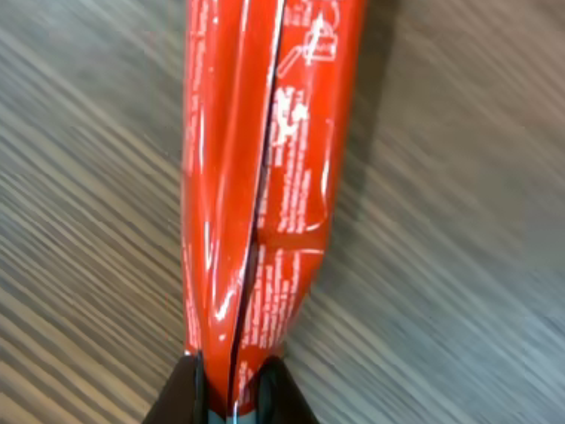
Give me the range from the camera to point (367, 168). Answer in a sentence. From the lens, point (367, 168) is about 0.095 meters away.
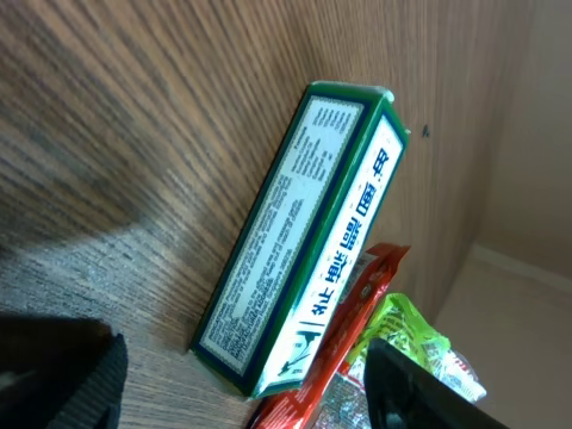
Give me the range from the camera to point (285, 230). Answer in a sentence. From the lens, point (285, 230) is about 0.115 meters away.
